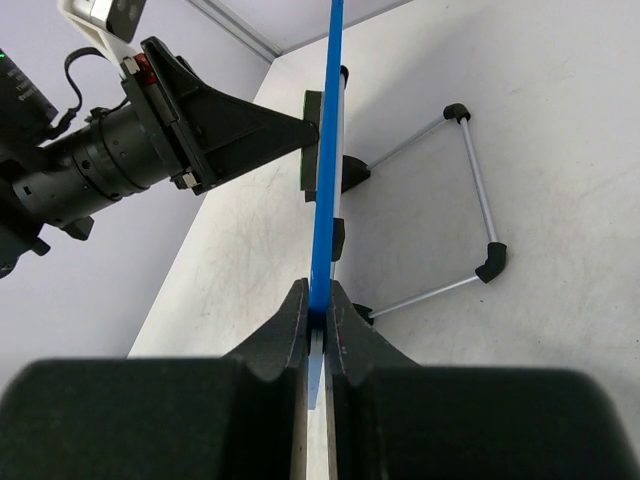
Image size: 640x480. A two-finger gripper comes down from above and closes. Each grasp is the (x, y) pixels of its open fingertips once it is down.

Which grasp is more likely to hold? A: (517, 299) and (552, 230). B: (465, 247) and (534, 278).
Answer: B

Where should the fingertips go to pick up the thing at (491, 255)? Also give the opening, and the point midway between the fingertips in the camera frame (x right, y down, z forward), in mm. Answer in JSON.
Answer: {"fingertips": [[459, 298], [533, 227]], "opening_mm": 61, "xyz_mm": [107, 12, 239]}

